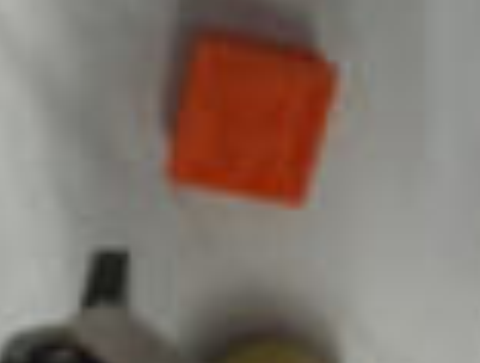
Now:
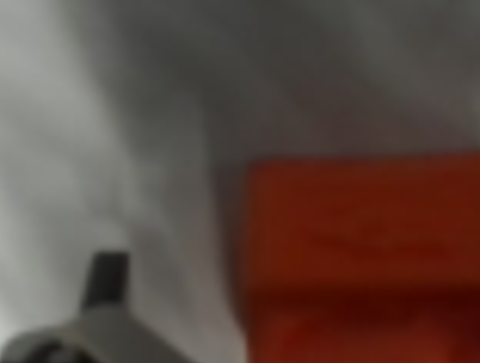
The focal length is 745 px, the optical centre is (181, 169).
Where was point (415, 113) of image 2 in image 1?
[286, 18]
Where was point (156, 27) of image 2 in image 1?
out of view
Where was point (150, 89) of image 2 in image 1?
out of view
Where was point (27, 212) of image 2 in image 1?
[68, 24]
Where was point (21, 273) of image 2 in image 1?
[51, 62]
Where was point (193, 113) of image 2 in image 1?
out of view
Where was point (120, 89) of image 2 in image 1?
out of view
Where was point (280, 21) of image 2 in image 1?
out of view
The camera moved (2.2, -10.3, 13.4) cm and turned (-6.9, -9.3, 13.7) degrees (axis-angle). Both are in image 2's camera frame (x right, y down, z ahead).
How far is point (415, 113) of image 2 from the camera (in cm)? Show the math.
In image 1: (286, 18)
Lens distortion: small
Without the rotation = (286, 18) rotated by (6.9, 9.3, -13.7) degrees = (365, -122)
Shift in y = -122 - 113 = -235 px
Pixels from centre = -122 - 169 = -291 px
Depth = (focal length * move down - pixels from centre * move ahead) / shift = (745 * (-10.3) - (-291) * 13.4) / (-235) = (-7673.5 - (-3899.4)) / (-235) = -3774.1 / (-235) = 16.1 cm
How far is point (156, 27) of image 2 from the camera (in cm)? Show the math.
In image 1: out of view, so can't triangulate
Depth ~ 15.9 cm
